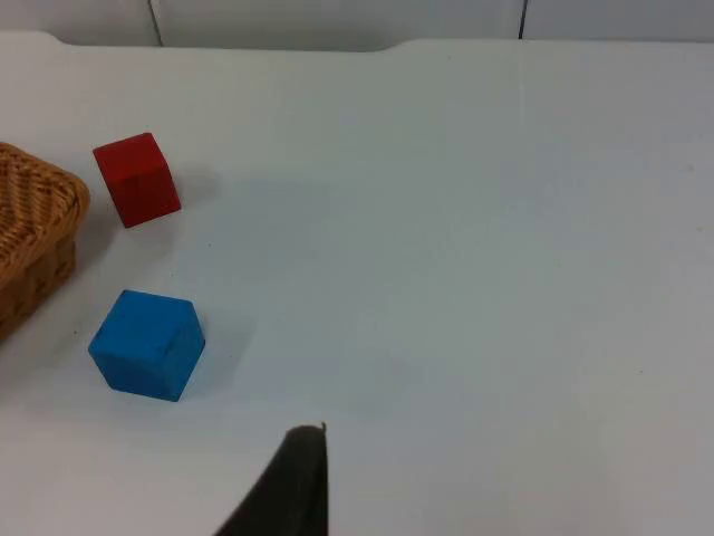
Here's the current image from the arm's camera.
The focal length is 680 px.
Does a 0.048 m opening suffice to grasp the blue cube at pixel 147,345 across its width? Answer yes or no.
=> No.
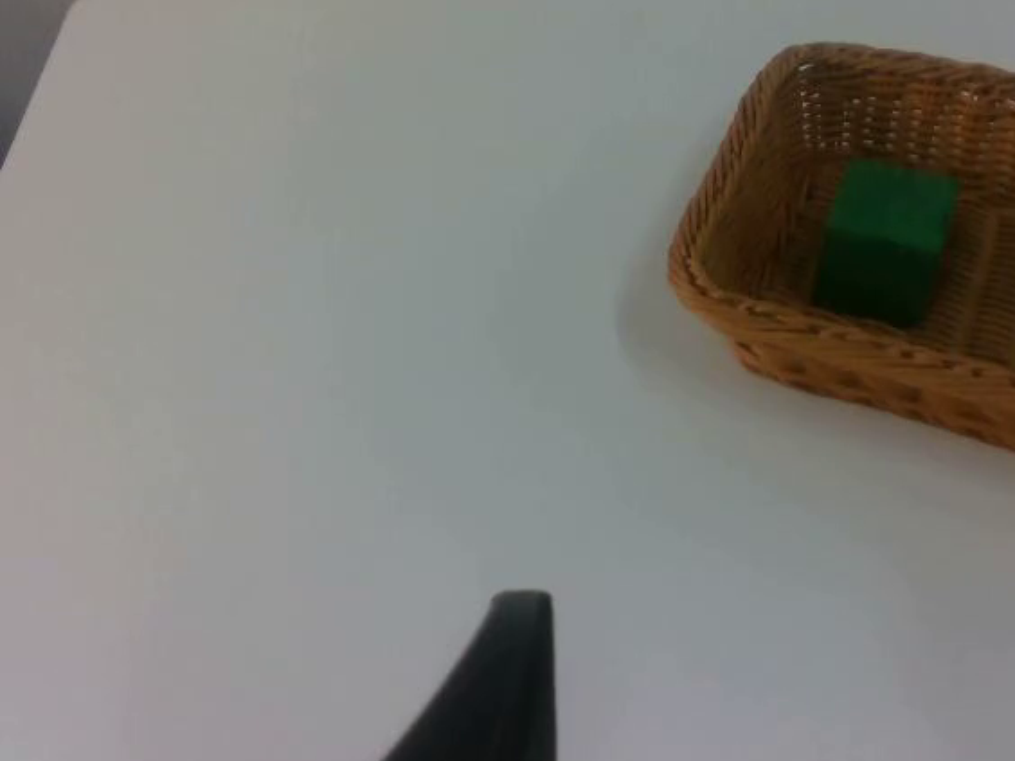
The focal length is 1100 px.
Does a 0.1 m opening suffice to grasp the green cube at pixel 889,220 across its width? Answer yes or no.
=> Yes.
